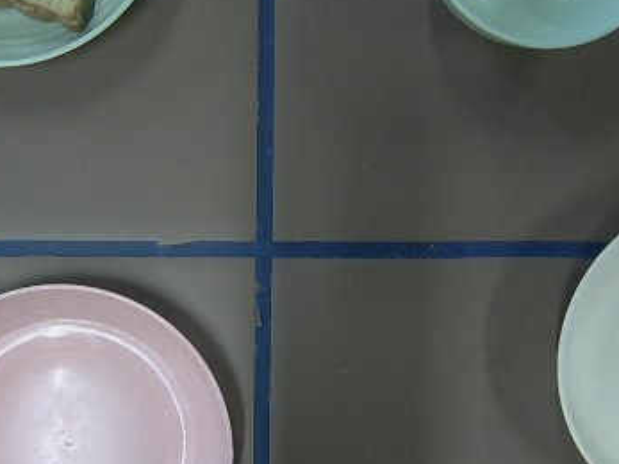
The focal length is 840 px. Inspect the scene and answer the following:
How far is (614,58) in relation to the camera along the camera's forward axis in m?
0.518

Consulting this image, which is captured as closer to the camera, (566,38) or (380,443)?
(566,38)

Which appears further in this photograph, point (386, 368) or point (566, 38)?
point (386, 368)

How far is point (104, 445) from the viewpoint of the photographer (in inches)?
19.87

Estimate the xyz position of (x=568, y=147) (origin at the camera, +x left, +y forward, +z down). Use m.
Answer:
(-0.154, 0.519, -0.050)

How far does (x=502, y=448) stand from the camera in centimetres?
52.6

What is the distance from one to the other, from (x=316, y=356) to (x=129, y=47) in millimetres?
216

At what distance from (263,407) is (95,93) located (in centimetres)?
21.6

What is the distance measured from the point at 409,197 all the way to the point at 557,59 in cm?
11.8

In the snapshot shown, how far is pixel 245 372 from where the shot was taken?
51.2cm

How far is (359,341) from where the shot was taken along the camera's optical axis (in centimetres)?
51.6

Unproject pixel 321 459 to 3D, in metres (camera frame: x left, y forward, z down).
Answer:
(-0.008, 0.518, 0.143)

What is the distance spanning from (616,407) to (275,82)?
0.285 meters

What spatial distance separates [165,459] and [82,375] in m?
0.073

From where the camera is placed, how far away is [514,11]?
1.643 feet

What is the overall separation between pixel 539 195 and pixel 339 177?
121 mm

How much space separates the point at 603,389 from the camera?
20.32 inches

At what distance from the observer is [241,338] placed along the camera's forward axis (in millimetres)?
510

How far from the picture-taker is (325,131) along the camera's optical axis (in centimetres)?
50.7

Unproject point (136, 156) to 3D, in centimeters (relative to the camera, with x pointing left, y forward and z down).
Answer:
(10.3, 49.8, -4.5)
